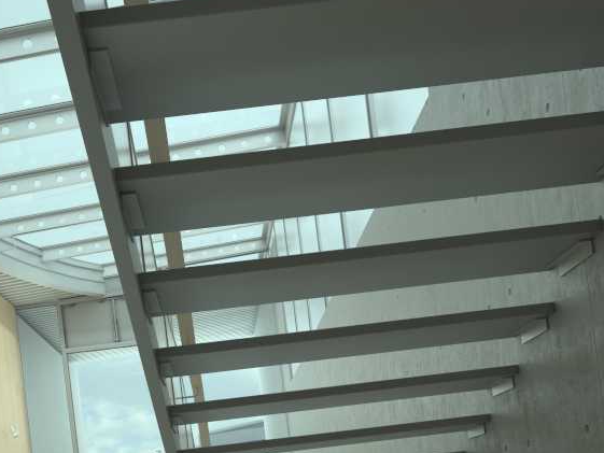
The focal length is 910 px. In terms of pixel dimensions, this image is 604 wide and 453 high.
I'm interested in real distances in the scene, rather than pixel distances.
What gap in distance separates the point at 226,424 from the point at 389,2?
1474 cm

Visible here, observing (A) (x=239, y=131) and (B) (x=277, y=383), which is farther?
(B) (x=277, y=383)

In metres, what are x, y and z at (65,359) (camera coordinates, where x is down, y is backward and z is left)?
(2.31, -16.50, 4.30)

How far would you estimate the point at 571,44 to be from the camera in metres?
2.64

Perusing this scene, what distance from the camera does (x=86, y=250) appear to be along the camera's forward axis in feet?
50.6

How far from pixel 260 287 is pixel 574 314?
1.13 meters

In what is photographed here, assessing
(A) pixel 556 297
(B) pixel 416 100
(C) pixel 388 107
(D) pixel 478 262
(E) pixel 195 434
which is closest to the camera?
(D) pixel 478 262

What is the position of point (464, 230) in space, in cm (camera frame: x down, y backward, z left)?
(4, -474, -79)

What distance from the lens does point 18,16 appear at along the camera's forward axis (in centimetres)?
875

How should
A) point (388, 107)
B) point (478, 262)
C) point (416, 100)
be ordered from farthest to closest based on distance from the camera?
point (388, 107), point (416, 100), point (478, 262)

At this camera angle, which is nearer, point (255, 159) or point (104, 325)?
point (255, 159)

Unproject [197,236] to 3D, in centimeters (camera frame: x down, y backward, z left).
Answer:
(17, -1656, 182)

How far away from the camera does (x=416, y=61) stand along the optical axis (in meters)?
2.59

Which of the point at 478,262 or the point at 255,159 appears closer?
the point at 255,159

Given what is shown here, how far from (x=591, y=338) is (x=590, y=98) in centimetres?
77

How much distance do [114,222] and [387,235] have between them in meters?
4.10

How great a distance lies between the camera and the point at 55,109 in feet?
34.8

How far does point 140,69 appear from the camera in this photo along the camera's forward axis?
94.0 inches

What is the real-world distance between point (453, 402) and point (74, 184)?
8.21 metres

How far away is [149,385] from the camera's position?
3464 millimetres

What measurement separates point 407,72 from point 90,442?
14681mm

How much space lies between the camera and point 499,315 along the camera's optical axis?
11.7ft

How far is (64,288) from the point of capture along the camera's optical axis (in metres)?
15.9
